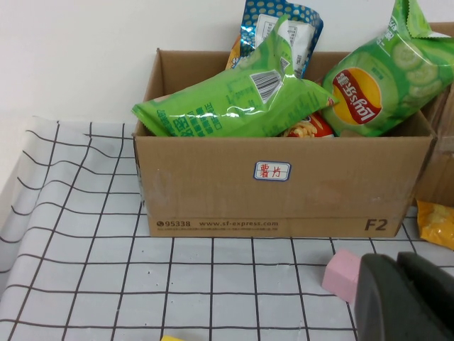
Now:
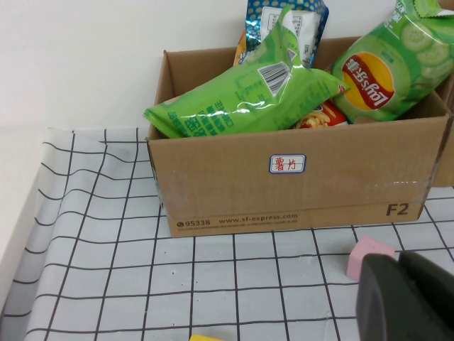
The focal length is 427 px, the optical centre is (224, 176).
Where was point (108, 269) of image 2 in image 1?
[83, 264]
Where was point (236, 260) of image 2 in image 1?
[213, 264]
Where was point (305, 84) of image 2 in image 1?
[295, 94]
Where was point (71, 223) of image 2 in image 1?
[48, 214]
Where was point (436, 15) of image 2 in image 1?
[427, 36]
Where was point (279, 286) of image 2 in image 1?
[254, 293]
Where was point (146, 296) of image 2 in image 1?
[119, 294]
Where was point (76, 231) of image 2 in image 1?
[53, 223]
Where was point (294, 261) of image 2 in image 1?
[271, 269]
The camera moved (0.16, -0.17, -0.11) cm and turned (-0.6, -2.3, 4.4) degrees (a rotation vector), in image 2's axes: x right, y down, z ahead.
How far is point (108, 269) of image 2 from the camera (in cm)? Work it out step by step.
Same point in image 1: (83, 264)
Lens distortion: small
With the camera's turn undone = (83, 264) rotated by (0.6, 2.3, -4.4) degrees = (109, 268)
Parallax in x = 109 − 108 = 1 px, too small to triangulate
Depth ≈ 50.7 cm
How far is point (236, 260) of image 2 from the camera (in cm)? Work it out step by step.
Same point in image 1: (213, 264)
Lens distortion: small
With the camera's turn undone = (213, 264) rotated by (0.6, 2.3, -4.4) degrees = (237, 259)
Parallax in x = 237 − 236 = 1 px, too small to triangulate
Depth ≈ 50.3 cm
